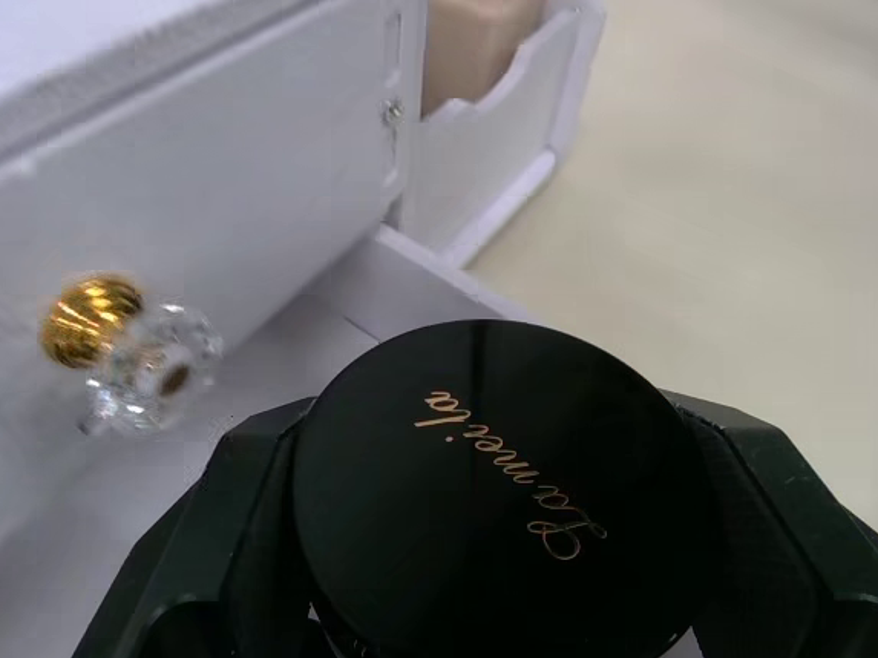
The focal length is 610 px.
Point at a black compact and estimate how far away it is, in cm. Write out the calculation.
Pixel: (471, 540)
Endpoints: (153, 528), (868, 528)
Size in the image = 868 − 153 = 715 px
Actual size ≈ 7.4 cm
Distance from the camera = focal length × actual size ÷ size in the image = 610 × 7.4 ÷ 715 = 6.3 cm
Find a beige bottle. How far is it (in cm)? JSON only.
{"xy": [475, 37], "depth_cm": 18.5}
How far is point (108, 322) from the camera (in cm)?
8.5
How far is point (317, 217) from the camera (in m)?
0.121
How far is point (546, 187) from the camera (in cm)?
26.1
